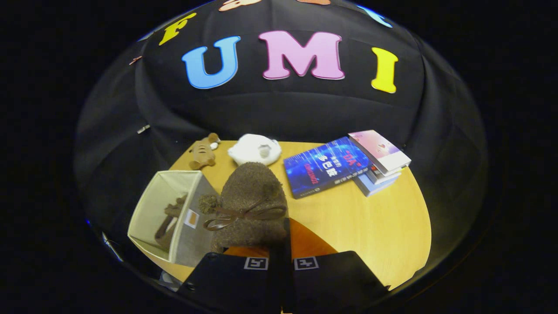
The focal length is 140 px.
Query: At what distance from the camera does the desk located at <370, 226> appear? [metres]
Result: 0.314 metres.
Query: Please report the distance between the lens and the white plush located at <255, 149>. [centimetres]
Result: 48.0 centimetres.
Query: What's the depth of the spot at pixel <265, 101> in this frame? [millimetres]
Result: 617 millimetres.
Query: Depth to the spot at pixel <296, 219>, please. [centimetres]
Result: 37.1 centimetres.
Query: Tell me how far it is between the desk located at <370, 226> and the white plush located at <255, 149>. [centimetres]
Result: 46.3 centimetres.
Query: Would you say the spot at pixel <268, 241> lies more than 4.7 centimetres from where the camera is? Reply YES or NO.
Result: YES.
